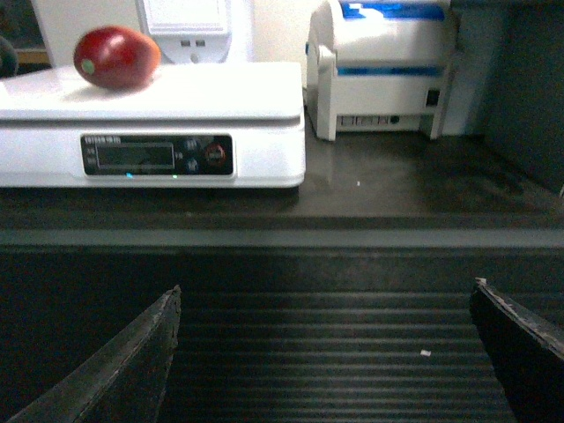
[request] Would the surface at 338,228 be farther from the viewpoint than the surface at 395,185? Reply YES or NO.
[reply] NO.
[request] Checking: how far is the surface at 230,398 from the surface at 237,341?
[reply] Going straight from the surface at 230,398 to the surface at 237,341 covers 95 mm.
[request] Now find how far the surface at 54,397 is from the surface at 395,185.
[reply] Measured in 3D, the distance from the surface at 395,185 to the surface at 54,397 is 351 mm.
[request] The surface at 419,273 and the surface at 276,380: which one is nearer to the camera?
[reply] In this photo, of the surface at 419,273 and the surface at 276,380, the one closer to the camera is the surface at 419,273.
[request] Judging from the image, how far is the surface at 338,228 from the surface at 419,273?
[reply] The vector from the surface at 338,228 to the surface at 419,273 has a length of 98 mm.
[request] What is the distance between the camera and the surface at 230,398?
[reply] The surface at 230,398 sits 428 mm from the camera.
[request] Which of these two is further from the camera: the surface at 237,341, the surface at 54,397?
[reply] Depth comparison of the surface at 237,341 and the surface at 54,397: the farther is the surface at 237,341.
